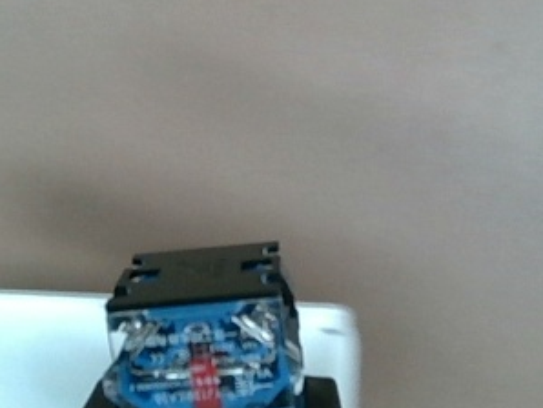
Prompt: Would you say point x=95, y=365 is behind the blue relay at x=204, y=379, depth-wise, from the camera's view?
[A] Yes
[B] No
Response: A

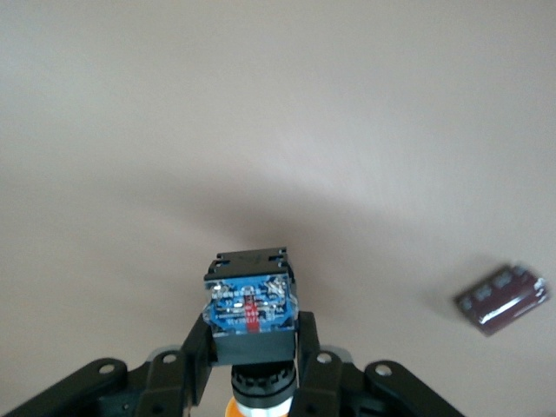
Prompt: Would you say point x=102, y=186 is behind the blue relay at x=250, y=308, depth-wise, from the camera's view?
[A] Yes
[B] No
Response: A

